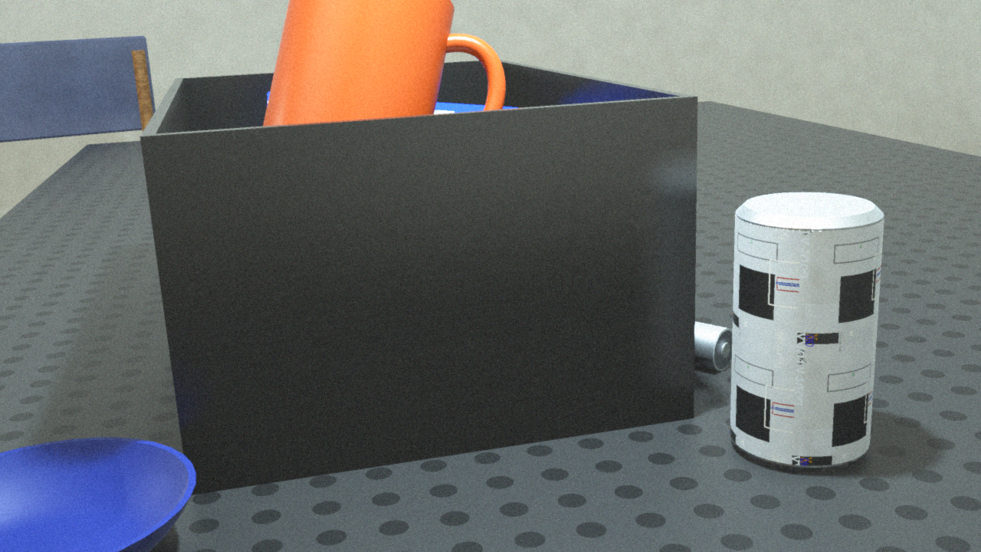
Question: does the can at (805, 328) sit further than 36 centimetres away from the lens
Answer: yes

Question: Say the depth of point (652, 129). Use centimeters.
Answer: 48.9 centimetres

Question: Find which of point (669, 1) and the mug at (369, 60) lies farther from the camera.
Answer: point (669, 1)

Question: I want to know how far point (8, 152) is from the camera. Use centimeters.
Answer: 314.9 centimetres

Question: Is point (675, 71) set back farther from the camera than point (570, 209)?
Answer: yes

Question: So is point (674, 191) further from the camera than 20 centimetres, would you say?
Answer: yes

Question: Could you work out the distance between the can at (805, 328) and point (669, 1), in centimeters?
Answer: 378.0 centimetres

